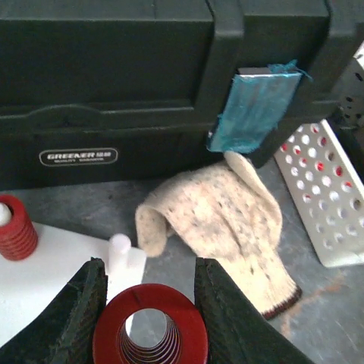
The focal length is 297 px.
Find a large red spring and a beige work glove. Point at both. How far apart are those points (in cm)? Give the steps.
Large red spring: at (150, 333), depth ≈ 22.2 cm
Beige work glove: at (226, 220), depth ≈ 23.2 cm
Difference across the image ≈ 10.4 cm
Depth difference = 23.2 - 22.2 = 1.0 cm
Total distance = √(difference across the image² + depth difference²) = √(10.4² + 1.0²) = 10.4 cm
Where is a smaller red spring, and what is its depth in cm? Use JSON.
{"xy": [8, 226], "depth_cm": 19.0}
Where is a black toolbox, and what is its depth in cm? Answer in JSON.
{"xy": [59, 83], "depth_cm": 16.9}
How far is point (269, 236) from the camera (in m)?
0.254
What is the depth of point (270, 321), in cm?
23.5
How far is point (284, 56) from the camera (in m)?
0.179
